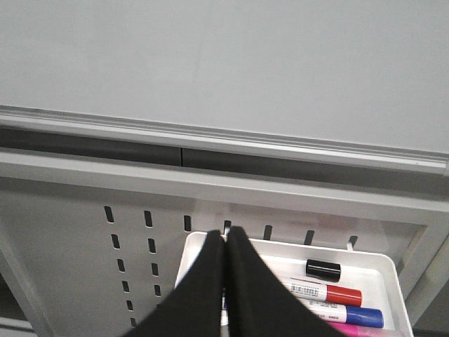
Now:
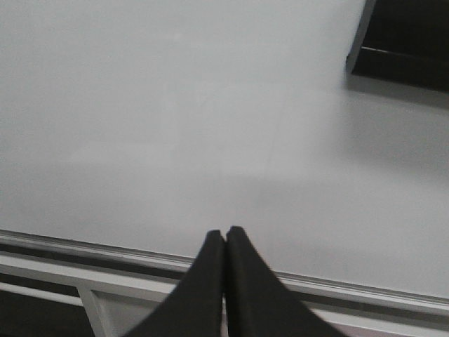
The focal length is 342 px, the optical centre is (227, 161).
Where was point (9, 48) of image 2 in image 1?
out of view
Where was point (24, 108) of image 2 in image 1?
out of view
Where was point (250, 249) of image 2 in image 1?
on the gripper
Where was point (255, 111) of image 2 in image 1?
out of view
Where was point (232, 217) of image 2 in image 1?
[139, 45]
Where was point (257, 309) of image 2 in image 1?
on the gripper
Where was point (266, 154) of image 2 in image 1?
out of view
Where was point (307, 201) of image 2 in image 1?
[237, 13]
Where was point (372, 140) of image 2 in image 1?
out of view
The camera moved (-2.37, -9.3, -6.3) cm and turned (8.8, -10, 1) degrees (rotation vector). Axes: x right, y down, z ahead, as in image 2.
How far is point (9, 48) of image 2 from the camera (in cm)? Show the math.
Same point in image 1: out of view, so can't triangulate
Estimated depth ≈ 28.8 cm
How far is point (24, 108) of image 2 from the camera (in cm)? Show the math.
Same point in image 1: out of view, so can't triangulate
Estimated depth ≈ 31.4 cm
